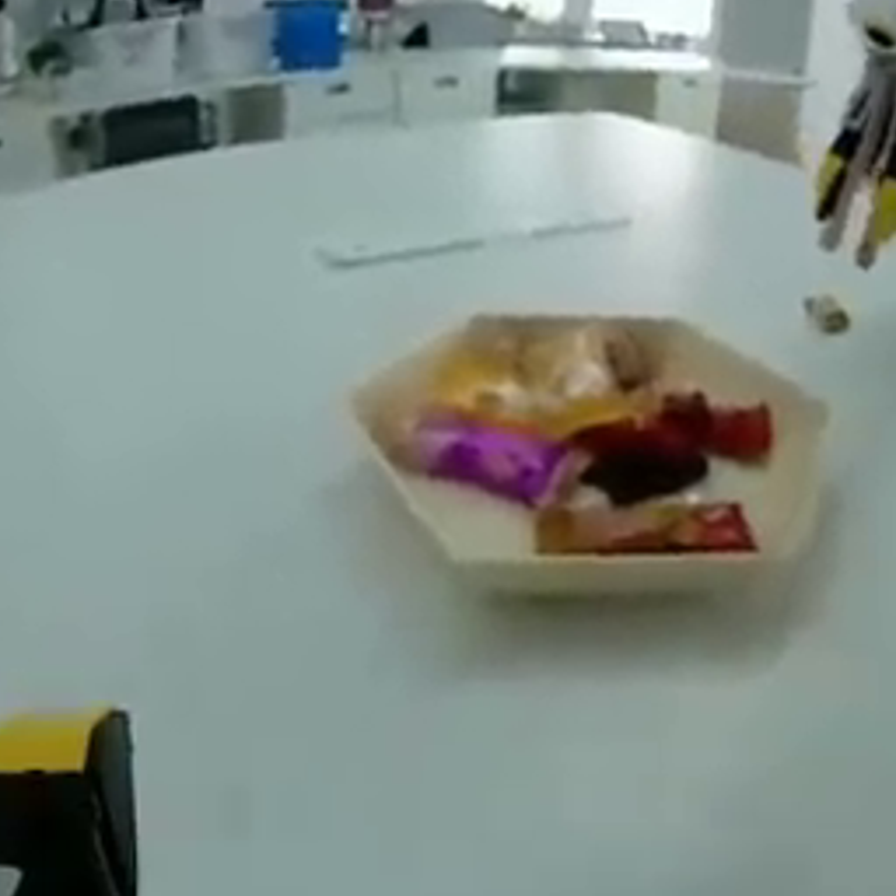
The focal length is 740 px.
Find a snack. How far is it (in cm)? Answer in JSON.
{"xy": [659, 530], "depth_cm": 27.2}
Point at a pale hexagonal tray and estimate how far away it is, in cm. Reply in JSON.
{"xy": [481, 533], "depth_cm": 28.3}
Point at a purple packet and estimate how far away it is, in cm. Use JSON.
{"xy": [449, 446], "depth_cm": 30.9}
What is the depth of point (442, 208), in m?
0.700
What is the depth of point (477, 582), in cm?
24.6
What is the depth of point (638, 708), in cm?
22.1
